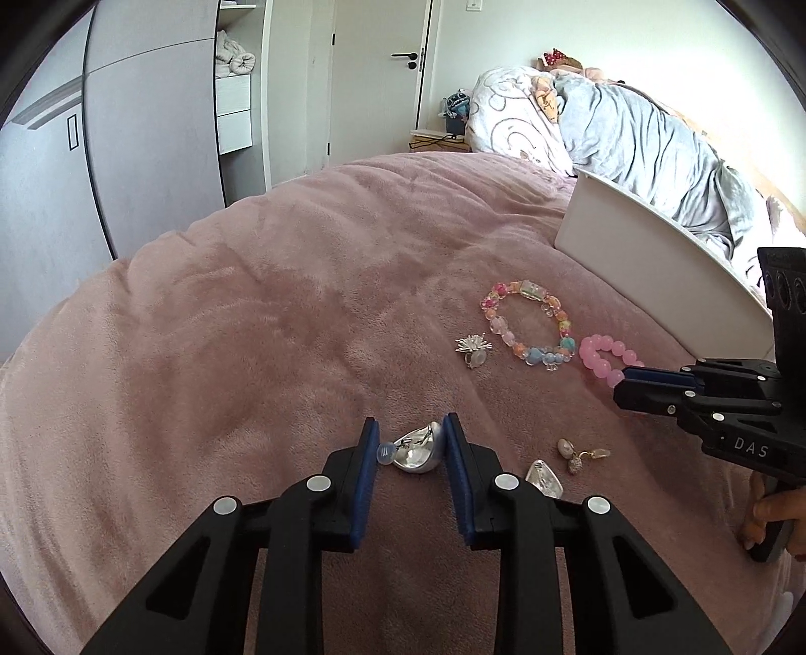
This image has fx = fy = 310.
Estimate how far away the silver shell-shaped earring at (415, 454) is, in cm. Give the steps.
Physical size ≈ 1.7 cm
Edges: (406, 434), (424, 473)
Apparent size = sqrt((424 - 406)^2 + (473 - 434)^2) = 43 px
Depth = focal length * physical size / apparent size = 310 * 1.7 / 43 = 12.3 cm
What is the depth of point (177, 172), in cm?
86.9
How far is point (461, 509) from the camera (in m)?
0.08
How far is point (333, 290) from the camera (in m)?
0.20
